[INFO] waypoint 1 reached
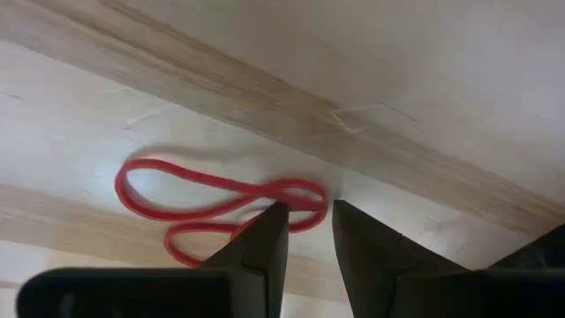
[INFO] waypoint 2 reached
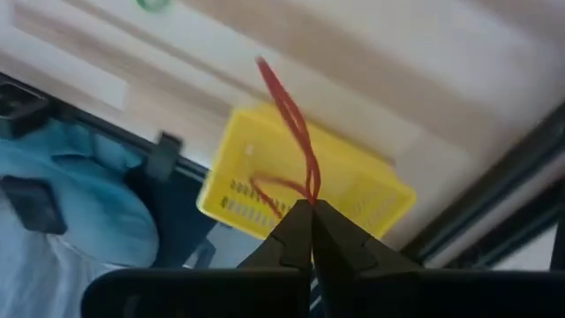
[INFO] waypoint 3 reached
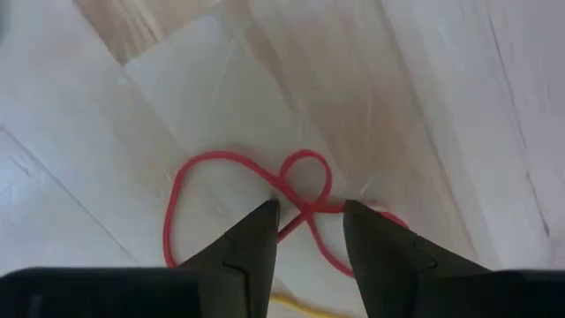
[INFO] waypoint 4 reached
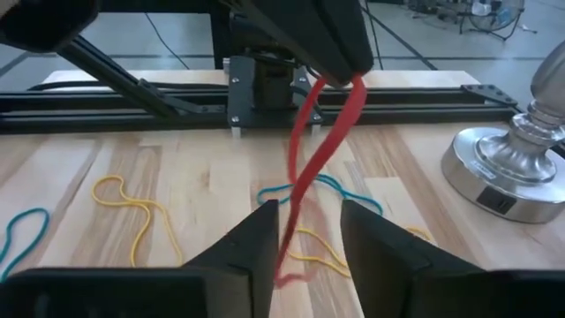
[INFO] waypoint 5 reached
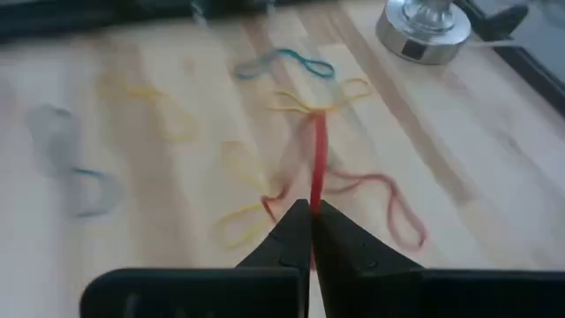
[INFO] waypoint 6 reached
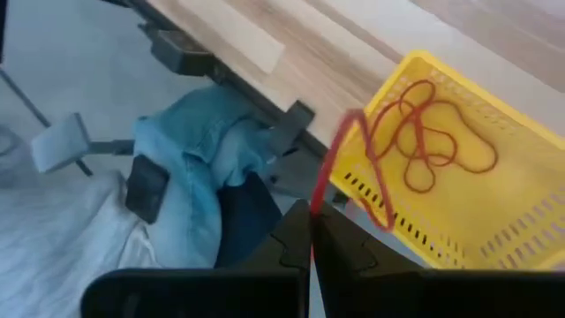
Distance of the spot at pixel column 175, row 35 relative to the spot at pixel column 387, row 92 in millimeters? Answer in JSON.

{"answer_mm": 235}

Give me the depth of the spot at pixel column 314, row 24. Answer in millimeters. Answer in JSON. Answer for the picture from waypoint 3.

{"answer_mm": 88}

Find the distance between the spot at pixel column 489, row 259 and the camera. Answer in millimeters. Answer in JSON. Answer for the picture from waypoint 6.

{"answer_mm": 223}

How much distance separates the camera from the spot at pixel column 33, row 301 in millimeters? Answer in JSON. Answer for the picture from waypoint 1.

{"answer_mm": 36}

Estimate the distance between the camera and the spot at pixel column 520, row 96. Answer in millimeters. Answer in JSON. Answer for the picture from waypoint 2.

{"answer_mm": 223}

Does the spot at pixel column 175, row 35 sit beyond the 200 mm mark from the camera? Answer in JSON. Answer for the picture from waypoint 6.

{"answer": true}

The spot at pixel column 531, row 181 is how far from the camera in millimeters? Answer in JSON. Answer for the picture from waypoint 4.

{"answer_mm": 295}

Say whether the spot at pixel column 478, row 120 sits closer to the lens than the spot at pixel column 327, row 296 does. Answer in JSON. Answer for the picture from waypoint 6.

{"answer": false}

